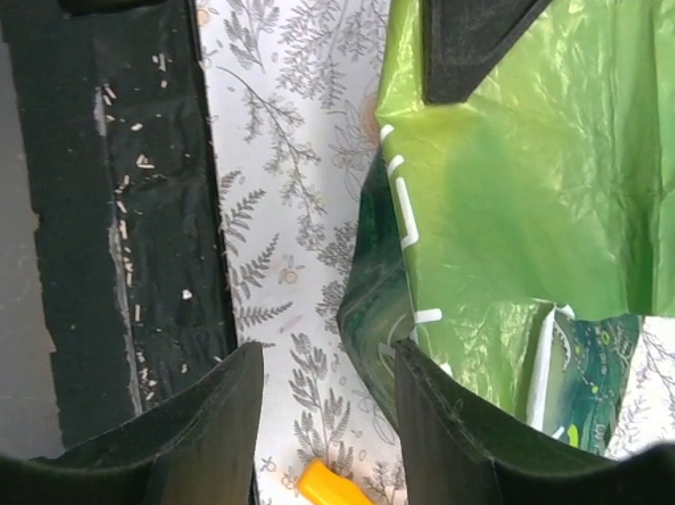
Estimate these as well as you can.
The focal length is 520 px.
**How far do the fingertips need to slide left or right to match up with the yellow-orange scoop at (334, 493), in centimetres?**
right 0.2 centimeters

**Does the green bag at (588, 184) appear on the left or right relative to the tool tip?**
right

**Still short of the green bag at (588, 184) after the jaws advance 9 centimeters straight ahead? True or false?**
false

**How much approach distance remains between the fingertips and the yellow-orange scoop at (334, 493), in centimetres?**
around 2.0 centimeters

